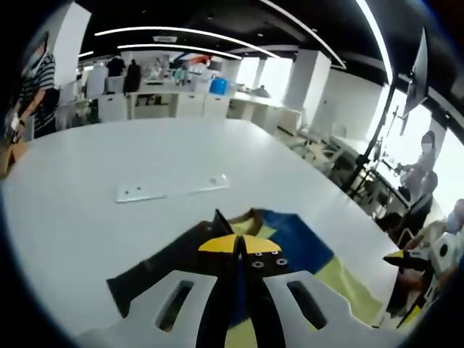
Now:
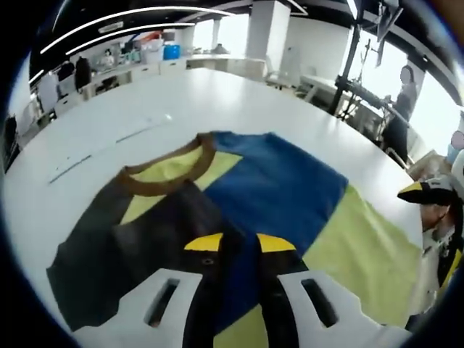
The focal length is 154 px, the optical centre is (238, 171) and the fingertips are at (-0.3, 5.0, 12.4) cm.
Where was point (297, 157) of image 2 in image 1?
[305, 233]
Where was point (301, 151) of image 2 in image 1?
[310, 230]
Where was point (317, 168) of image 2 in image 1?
[316, 243]
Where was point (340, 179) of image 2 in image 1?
[328, 252]
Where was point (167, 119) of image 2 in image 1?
[226, 185]
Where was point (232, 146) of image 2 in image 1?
[272, 222]
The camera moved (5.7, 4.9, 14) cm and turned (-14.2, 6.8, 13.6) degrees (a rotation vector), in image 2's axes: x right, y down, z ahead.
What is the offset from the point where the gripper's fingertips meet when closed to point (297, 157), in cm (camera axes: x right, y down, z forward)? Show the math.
Match in image 1: (305, 233)
Lens distortion: too large to triangulate
Depth: about 20.0 cm
Right of the camera: about 8.1 cm
Down from the camera: about -1.8 cm
Offset = (right, down, depth) - fingertips = (8.1, -1.8, 20.0) - (-0.3, 5.0, 12.4) = (8.4, -6.8, 7.6) cm
Between the fingers? no
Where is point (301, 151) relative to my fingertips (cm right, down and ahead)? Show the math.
Match in image 1: (310, 230)
Lens distortion: too large to triangulate
Depth: about 20.7 cm
Right of the camera: about 9.1 cm
Down from the camera: about -2.8 cm
Offset = (right, down, depth) - fingertips = (9.1, -2.8, 20.7) - (-0.3, 5.0, 12.4) = (9.4, -7.8, 8.3) cm
Between the fingers? no
